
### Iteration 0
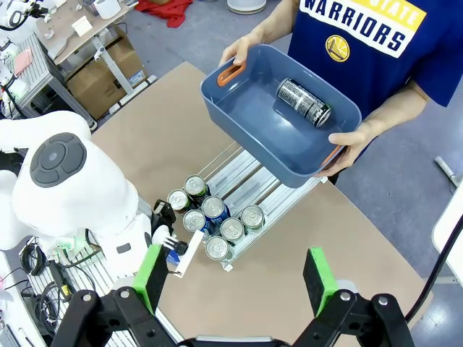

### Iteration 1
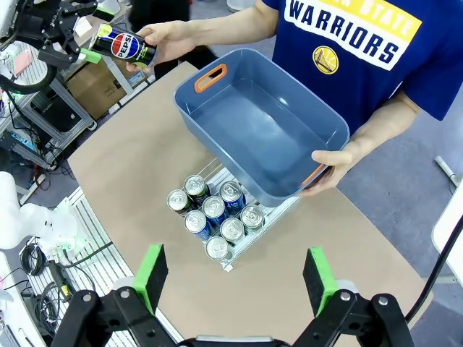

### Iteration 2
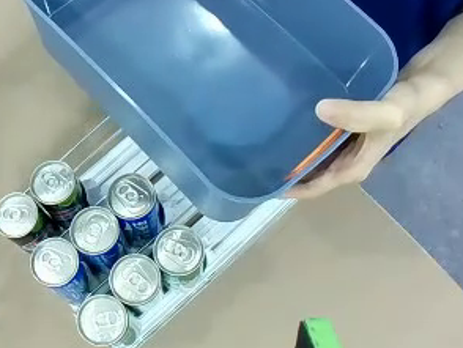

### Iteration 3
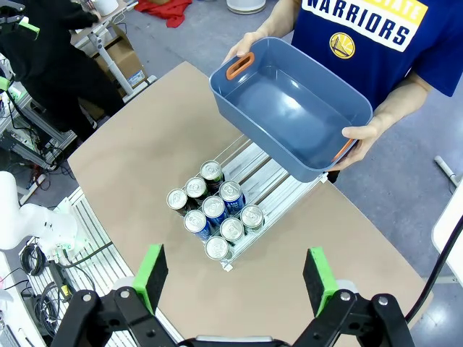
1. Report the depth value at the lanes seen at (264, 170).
Roughly 74.1 centimeters
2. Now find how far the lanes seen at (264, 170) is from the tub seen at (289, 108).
Roughly 23.4 centimeters
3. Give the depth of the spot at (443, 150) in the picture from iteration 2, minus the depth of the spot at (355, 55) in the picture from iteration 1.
125.2 centimeters
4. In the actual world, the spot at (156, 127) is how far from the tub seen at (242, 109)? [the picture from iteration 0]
Roughly 38.3 centimeters
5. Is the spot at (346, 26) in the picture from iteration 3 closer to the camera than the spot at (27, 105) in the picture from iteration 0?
Yes
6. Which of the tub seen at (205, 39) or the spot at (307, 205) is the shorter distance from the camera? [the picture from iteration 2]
The tub seen at (205, 39)
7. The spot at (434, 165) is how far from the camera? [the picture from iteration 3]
Roughly 148.9 centimeters
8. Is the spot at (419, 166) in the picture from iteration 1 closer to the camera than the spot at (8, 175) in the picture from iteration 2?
No
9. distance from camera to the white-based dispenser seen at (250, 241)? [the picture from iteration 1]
Roughly 68.1 centimeters
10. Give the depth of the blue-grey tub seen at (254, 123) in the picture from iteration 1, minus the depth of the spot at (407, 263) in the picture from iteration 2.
-19.0 centimeters
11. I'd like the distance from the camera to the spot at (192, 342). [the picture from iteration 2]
Roughly 67.1 centimeters
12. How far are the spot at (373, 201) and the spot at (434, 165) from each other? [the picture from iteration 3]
Roughly 62.6 centimeters
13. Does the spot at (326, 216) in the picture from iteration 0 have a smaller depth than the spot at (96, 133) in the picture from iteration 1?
Yes
